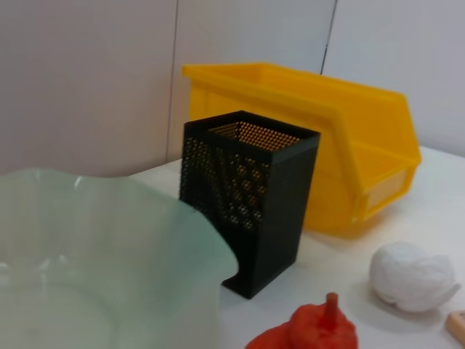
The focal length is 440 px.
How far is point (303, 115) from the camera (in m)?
0.38
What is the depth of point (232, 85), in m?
0.42
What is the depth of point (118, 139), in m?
0.47
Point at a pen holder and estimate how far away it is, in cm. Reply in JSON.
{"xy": [247, 197], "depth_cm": 28.4}
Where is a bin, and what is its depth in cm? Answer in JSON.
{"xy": [327, 145], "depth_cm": 37.0}
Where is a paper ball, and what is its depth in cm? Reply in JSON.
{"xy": [410, 276], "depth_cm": 30.3}
